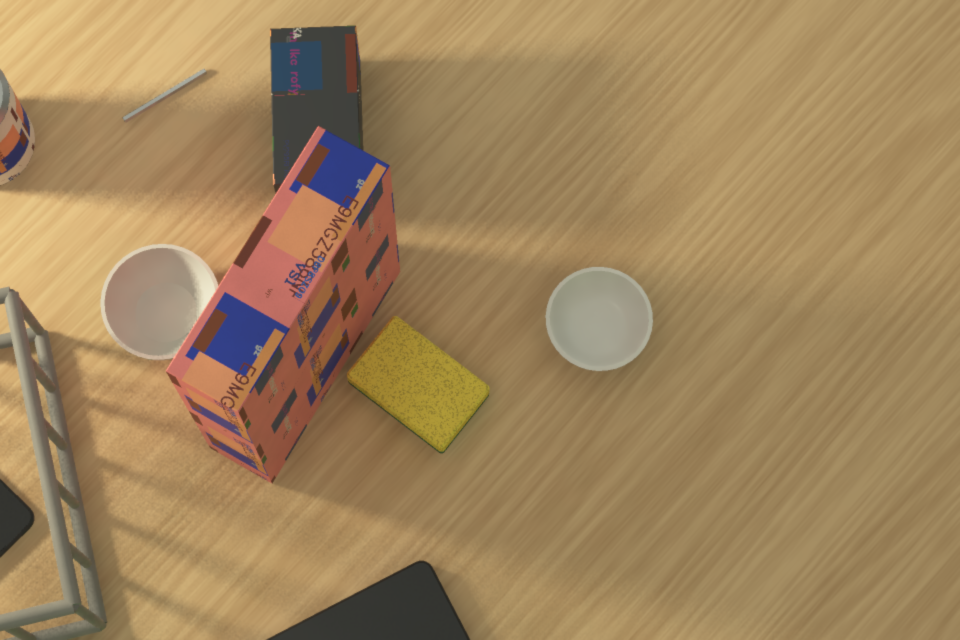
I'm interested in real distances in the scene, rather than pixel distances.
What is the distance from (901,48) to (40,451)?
0.735 m

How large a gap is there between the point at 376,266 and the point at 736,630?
0.377 meters

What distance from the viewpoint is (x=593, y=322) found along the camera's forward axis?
67.20 inches

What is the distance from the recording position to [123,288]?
169.7cm

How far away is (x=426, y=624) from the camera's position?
1643 millimetres

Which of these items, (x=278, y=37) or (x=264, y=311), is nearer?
(x=264, y=311)

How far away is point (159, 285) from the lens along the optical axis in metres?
1.711

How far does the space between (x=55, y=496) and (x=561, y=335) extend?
399mm

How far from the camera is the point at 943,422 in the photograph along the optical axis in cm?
169.5

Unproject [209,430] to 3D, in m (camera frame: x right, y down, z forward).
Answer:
(-0.191, 0.078, 1.587)

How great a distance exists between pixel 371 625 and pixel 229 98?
0.426 metres

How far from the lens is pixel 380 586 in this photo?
164.9 centimetres

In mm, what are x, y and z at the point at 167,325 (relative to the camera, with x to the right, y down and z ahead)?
(-236, 4, 1703)

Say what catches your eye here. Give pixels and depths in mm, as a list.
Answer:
- box (313, 90): 1672 mm

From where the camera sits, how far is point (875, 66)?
1763 millimetres

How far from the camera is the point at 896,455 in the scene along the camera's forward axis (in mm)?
1688
